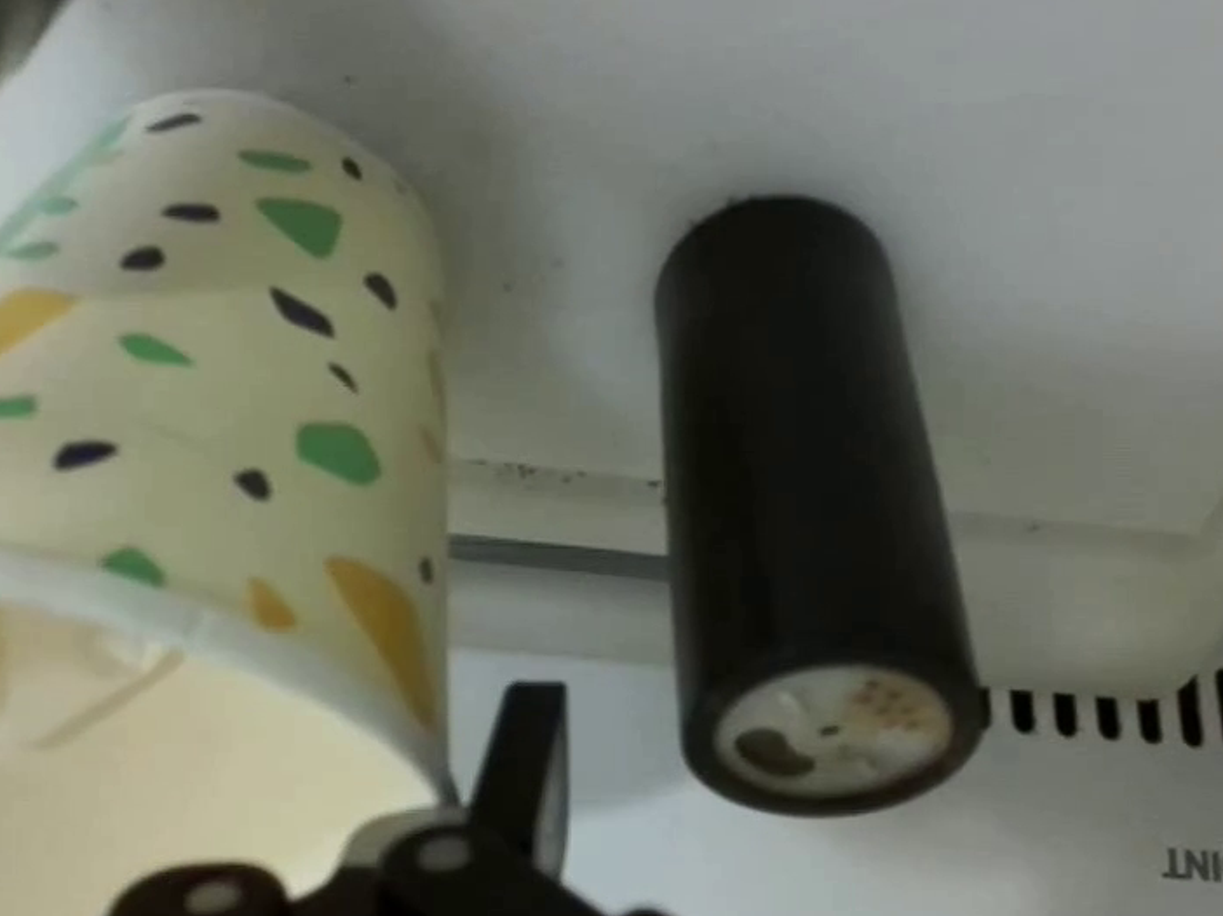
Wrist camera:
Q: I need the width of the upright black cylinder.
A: 1.5 inches
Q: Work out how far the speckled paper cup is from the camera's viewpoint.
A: 5.7 inches
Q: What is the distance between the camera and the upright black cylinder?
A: 6.6 inches
